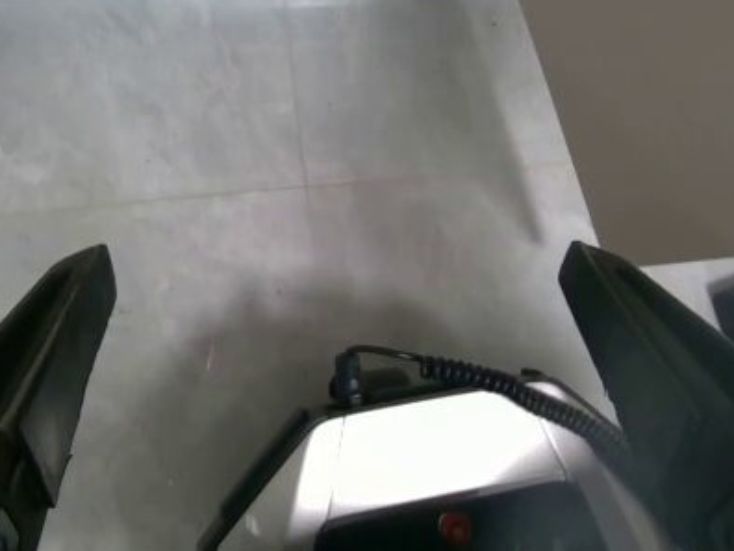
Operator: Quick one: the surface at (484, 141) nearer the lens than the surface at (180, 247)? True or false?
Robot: false
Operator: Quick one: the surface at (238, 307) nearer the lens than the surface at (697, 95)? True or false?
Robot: false
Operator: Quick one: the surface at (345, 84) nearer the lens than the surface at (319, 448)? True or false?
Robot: false
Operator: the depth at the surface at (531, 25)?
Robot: 754 mm
